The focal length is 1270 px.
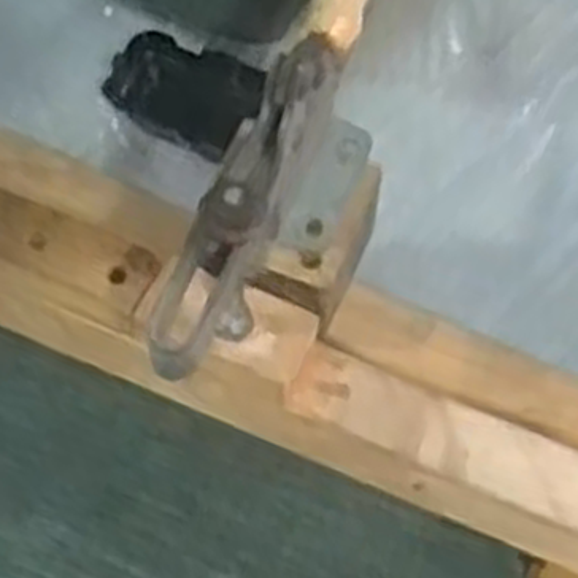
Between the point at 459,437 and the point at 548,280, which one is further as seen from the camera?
the point at 548,280

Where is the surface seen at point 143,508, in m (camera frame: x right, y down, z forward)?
(-0.066, 0.100, 0.571)

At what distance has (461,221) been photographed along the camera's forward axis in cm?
70.2

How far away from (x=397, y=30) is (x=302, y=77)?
10.92 inches

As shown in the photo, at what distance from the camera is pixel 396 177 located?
70.8 centimetres

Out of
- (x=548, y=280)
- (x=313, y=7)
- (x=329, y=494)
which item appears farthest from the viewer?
(x=548, y=280)

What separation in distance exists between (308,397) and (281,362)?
20mm

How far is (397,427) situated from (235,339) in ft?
0.25

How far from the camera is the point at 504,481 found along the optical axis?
519mm

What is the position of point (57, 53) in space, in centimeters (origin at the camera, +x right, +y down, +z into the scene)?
(-13.4, -13.7, 74.1)

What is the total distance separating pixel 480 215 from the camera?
704 mm

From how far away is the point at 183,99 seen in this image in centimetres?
70.8

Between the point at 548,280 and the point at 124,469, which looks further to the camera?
the point at 548,280

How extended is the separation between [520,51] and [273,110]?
307mm

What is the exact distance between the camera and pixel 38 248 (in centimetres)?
53.7

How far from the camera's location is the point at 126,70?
0.71 meters

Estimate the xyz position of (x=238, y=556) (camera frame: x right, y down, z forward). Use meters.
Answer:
(-0.022, 0.119, 0.559)

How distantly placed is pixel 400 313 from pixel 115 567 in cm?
18.2

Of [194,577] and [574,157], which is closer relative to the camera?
[194,577]

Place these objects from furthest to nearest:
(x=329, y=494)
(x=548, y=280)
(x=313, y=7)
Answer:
1. (x=548, y=280)
2. (x=329, y=494)
3. (x=313, y=7)

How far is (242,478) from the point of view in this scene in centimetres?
57.3

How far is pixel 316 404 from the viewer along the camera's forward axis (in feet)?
1.72

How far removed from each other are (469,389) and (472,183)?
0.15 m
